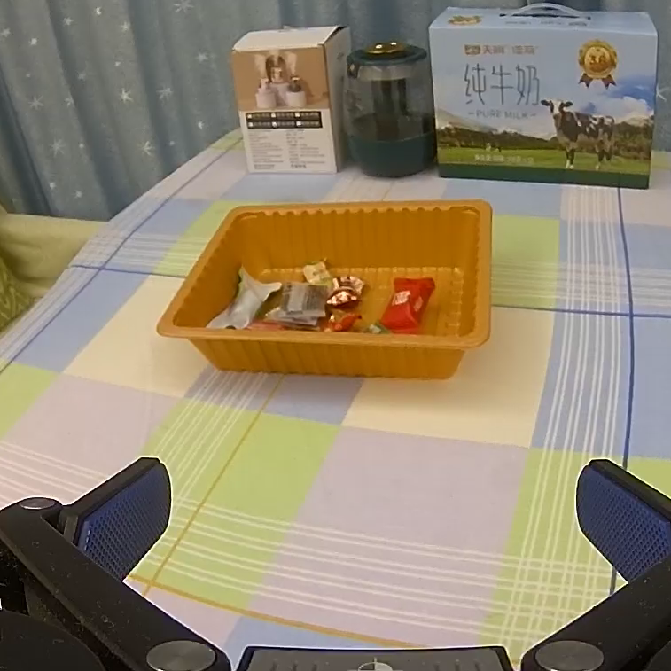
Give me the width of the dark green jar, please. Use a full sentence. A grasp on the dark green jar requires a jaw opening of about 113 millimetres.
How far is the small carton located at <545, 92> from the orange plastic tray located at <383, 244>? Use a full sentence. The 3D distance between the small carton located at <545, 92> and the orange plastic tray located at <383, 244> comes to 285 millimetres.
How far back from the lens is the dark green jar? Use a full sentence. Relative to the camera, the dark green jar sits at a depth of 805 millimetres.
